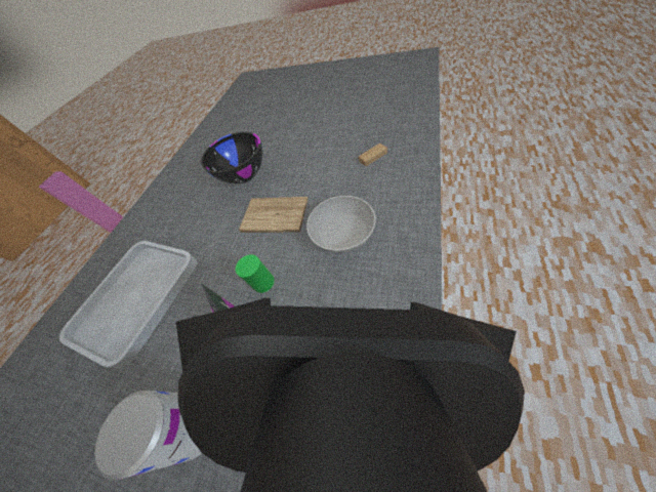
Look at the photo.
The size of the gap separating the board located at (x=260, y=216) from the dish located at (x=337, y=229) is 3.3 cm.
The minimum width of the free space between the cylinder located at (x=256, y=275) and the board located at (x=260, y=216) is 9.2 cm.
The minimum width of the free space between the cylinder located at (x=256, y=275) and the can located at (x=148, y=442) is 16.5 cm.
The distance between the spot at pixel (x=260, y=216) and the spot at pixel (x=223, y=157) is 22.4 cm.
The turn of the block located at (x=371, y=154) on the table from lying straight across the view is 34°.
